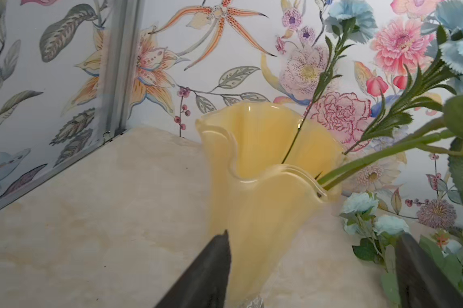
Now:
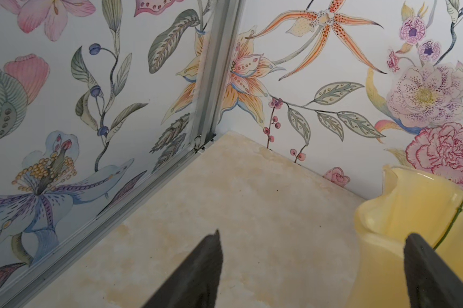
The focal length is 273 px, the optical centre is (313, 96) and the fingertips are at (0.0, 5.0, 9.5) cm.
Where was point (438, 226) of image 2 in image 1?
[285, 144]
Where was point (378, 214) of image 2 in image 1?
[218, 121]
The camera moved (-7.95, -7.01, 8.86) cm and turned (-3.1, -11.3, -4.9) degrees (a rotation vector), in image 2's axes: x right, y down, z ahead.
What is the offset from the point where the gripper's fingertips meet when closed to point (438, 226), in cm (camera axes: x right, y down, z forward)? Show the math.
In image 1: (285, 144)
Lens distortion: small
Corrected for the turn = (285, 144) rotated by (3.1, 11.3, 4.9) degrees = (336, 129)
Parallax in x = 336 - 438 = -102 px
Pixels from centre = 336 - 313 = 23 px
Depth = (focal length · move right - pixels from centre · move ahead) / parallax = (273 · (-7.95) - 23 · 8.86) / (-102) = (-2170.35 - 203.78) / (-102) = -2374.13 / (-102) = 23.3 cm
Right of the camera ≈ 10.6 cm
Down from the camera ≈ 10.4 cm
From the fingertips = (right, down, depth) - fingertips = (10.6, 10.4, 23.3) - (0.0, 5.0, 9.5) = (10.6, 5.4, 13.8) cm
Between the fingers? no
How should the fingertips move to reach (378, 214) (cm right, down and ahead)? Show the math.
In image 1: (218, 121)
Lens distortion: small
Corrected for the turn = (218, 121) rotated by (3.1, 11.3, 4.9) degrees = (274, 100)
Parallax in y = 100 - 214 = -114 px
Pixels from centre = 100 - 96 = 4 px
Depth = (focal length · move down - pixels from centre · move ahead) / parallax = (273 · (-7.01) - 4 · 8.86) / (-114) = (-1913.73 - 35.44) / (-114) = -1949.17 / (-114) = 17.1 cm
Right of the camera ≈ 4.0 cm
Down from the camera ≈ 6.9 cm
From the fingertips = (right, down, depth) - fingertips = (4.0, 6.9, 17.1) - (0.0, 5.0, 9.5) = (4.0, 1.9, 7.6) cm
Between the fingers? no
